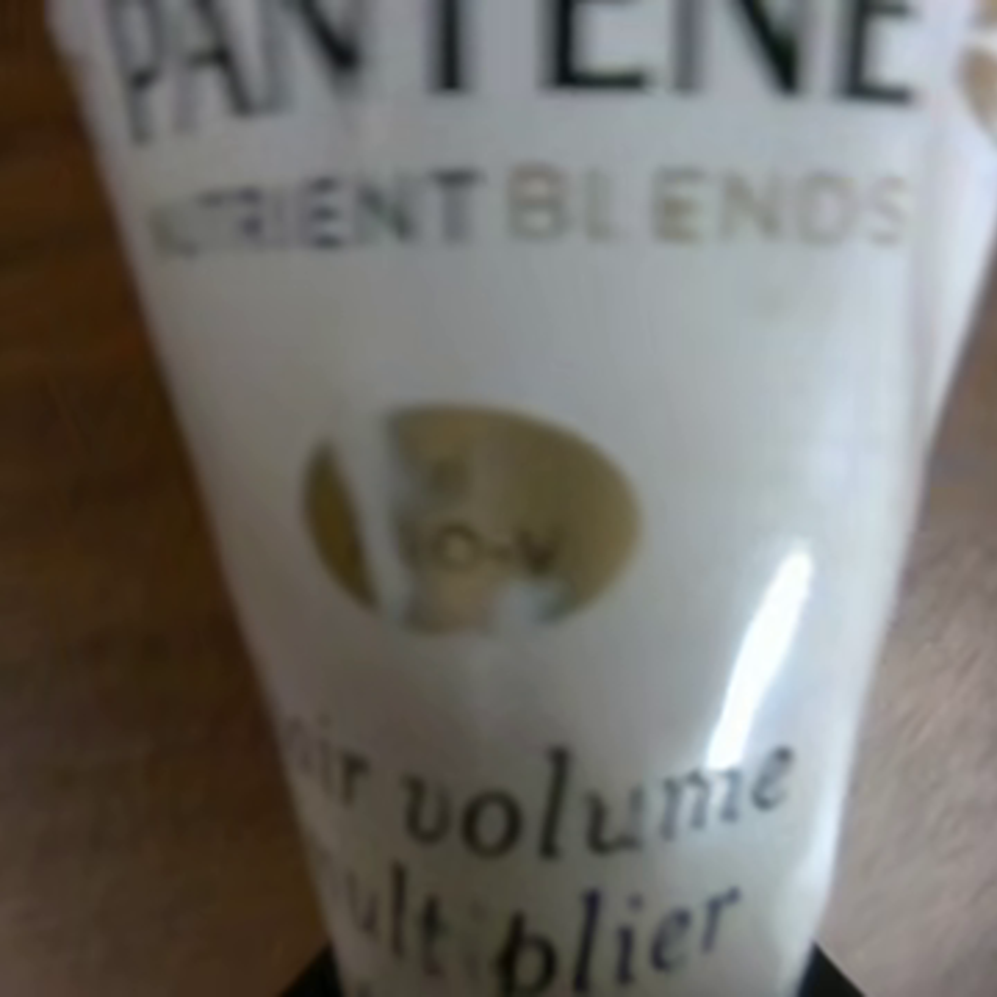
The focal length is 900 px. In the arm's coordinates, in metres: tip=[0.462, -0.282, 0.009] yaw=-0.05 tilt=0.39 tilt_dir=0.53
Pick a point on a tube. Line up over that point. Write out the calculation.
Tube: at (560, 245)
Where the gripper would land: (531, 748)
Offset right in the picture: about -0.008 m (as if seen from straight overhead; perspective puts the point's pixel right of the landing spot)
Offset up in the picture: about 0.059 m
Picture right, in the arm's axes = (cos(yaw), sin(yaw)) = (cos(-0.05), sin(-0.05)) = (0.999, -0.050)
Picture up, in the arm's axes = (-sin(yaw), cos(yaw)) = (0.050, 0.999)
Move = offset right * picture right + offset up * picture up = -0.008 * (0.999, -0.050) + 0.059 * (0.050, 0.999) = (-0.005, 0.059) m
Target = tip + move = (0.462, -0.282) + (-0.005, 0.059) = (0.457, -0.223) m
Distance to move = sqrt((-0.005)^2 + 0.059^2) = 0.059 m
Lined up already (within 0.02 m)? 0.059 >= 0.02, so no
